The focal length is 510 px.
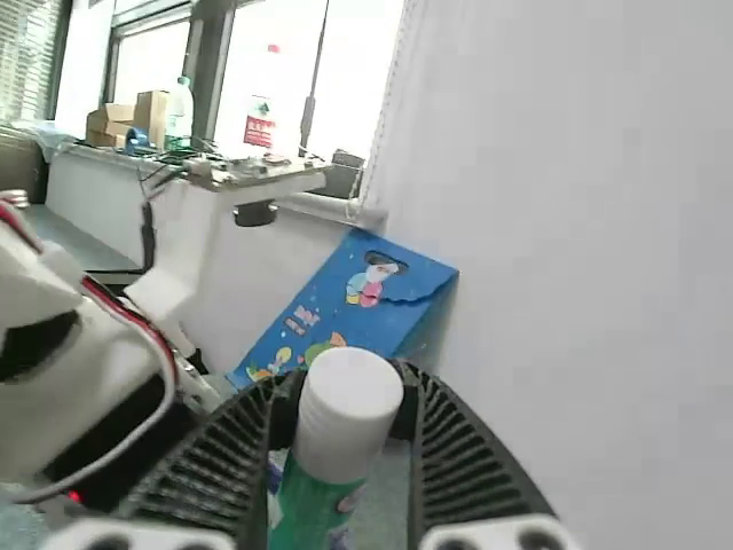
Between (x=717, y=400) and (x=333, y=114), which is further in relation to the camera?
(x=333, y=114)

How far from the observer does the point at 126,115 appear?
1694mm

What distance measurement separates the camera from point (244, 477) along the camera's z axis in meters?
0.086

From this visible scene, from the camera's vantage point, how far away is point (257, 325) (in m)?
0.896

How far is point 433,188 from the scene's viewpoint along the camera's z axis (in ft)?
2.096

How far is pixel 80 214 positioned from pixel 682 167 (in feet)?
6.077

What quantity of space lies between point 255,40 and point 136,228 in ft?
1.901

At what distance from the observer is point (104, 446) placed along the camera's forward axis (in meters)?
0.198

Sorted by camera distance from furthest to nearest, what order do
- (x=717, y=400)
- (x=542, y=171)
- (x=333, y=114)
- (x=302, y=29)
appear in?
(x=302, y=29)
(x=333, y=114)
(x=542, y=171)
(x=717, y=400)

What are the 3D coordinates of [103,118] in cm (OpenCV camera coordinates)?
(-90.8, -51.9, 171.5)

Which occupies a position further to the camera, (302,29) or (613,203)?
(302,29)

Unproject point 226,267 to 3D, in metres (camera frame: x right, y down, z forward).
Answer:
(-0.294, -0.015, 0.997)

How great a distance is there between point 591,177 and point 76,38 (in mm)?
2801

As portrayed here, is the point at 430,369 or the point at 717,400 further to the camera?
the point at 430,369

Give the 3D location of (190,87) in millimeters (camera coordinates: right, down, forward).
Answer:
(-549, -550, 1516)

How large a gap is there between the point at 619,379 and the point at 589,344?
40mm

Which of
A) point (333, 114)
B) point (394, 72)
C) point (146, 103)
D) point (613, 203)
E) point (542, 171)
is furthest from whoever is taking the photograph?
point (146, 103)

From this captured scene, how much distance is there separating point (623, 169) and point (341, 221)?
37.3cm

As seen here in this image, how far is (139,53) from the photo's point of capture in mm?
2079

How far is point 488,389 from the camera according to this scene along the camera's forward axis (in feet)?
1.823

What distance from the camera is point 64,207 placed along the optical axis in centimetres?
194.8

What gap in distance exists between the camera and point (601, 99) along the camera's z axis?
498 millimetres

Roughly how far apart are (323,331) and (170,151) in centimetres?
95.7
